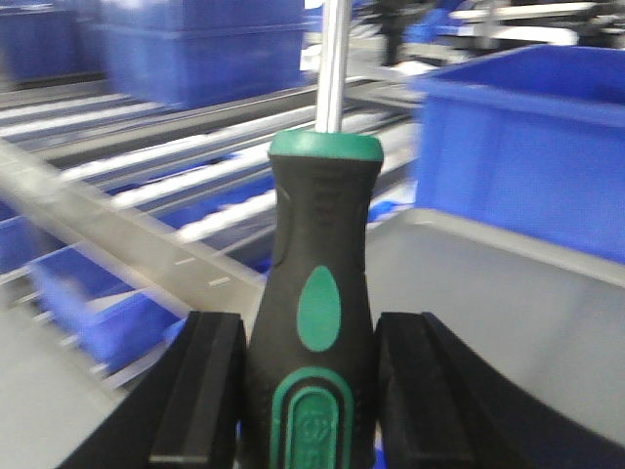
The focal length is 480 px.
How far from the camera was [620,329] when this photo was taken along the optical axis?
425mm

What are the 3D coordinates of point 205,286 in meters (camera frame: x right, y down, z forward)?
(-0.109, 0.069, 0.499)

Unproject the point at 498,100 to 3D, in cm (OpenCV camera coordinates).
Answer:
(20.4, -13.0, 53.0)

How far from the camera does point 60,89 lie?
1259 millimetres

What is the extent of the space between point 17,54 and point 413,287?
124.1 centimetres

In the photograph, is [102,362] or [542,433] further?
[102,362]

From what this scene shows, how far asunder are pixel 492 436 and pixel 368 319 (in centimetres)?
4.0

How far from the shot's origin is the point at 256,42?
113.9 centimetres

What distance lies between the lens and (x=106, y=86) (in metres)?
1.33

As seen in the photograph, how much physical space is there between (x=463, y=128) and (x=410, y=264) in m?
0.18

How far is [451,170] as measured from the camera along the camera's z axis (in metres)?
0.61

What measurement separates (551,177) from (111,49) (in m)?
1.17

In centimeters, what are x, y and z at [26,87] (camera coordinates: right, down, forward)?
(-72.9, -34.0, 125.3)

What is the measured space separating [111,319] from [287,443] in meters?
1.07

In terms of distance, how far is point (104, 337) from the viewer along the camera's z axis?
1059mm

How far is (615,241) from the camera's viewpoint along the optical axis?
512 millimetres

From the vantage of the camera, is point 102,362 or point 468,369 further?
point 102,362

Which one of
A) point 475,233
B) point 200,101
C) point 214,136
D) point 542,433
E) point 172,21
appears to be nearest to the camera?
point 542,433

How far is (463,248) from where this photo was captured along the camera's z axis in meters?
0.55

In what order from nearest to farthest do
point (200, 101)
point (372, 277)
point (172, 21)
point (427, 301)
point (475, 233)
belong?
point (427, 301), point (372, 277), point (475, 233), point (172, 21), point (200, 101)

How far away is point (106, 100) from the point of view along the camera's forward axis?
47.73 inches

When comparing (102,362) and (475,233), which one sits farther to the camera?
(102,362)

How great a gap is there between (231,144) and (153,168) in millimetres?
176
